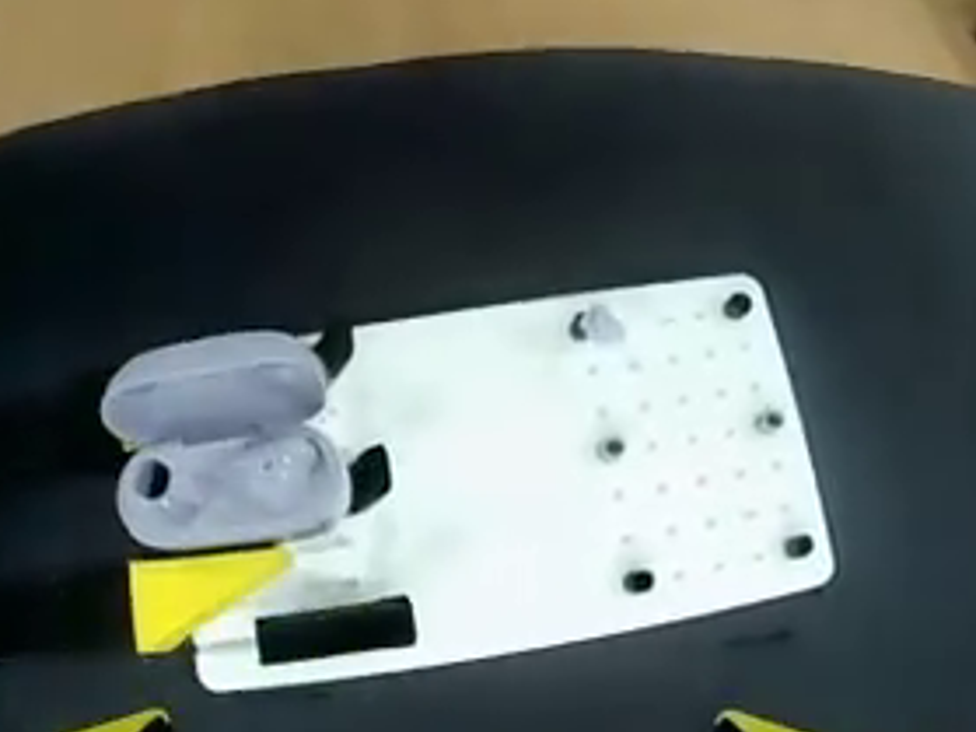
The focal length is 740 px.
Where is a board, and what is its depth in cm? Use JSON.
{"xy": [571, 464], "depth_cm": 33.2}
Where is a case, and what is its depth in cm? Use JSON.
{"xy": [239, 485], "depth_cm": 15.2}
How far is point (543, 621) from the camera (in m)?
0.32
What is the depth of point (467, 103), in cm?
38.5
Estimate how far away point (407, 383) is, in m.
0.34
